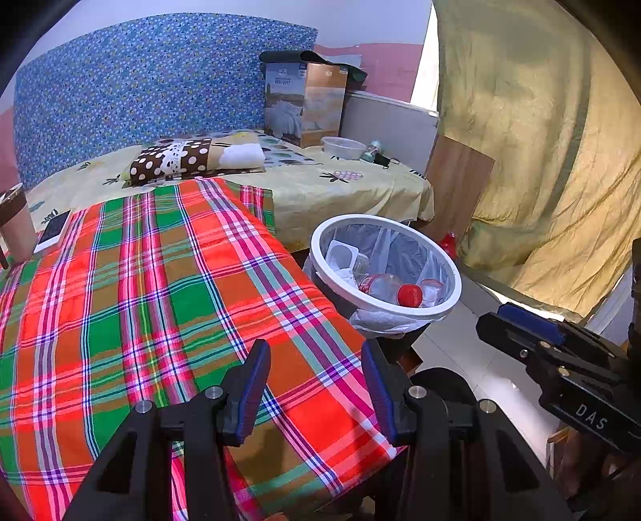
* **depth difference (pixel x=202, y=252 farther than pixel x=333, y=316):** 4.1 centimetres.
* **viewer distance to pixel x=216, y=318:** 22.4 centimetres.
* **camera depth of pixel x=270, y=422:** 15.9 centimetres.
* **depth of pixel x=504, y=144:** 71.0 centimetres.
* **measured distance pixel x=205, y=186 to pixel x=270, y=422:** 44.2 centimetres.
* **pixel x=205, y=186 z distance from camera:** 43.0 centimetres.
* **pixel x=304, y=342 range from camera:** 22.0 centimetres.
